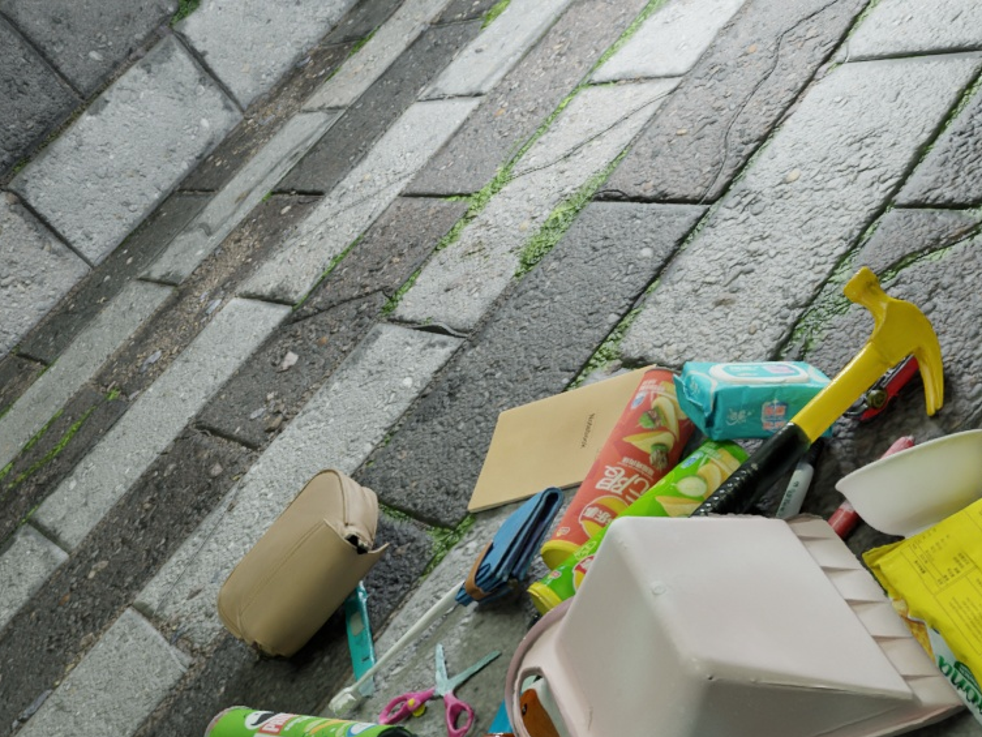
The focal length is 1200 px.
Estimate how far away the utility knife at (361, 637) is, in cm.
121.6
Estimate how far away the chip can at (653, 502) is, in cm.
100.6
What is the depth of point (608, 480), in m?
1.068
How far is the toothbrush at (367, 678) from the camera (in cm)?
115.8
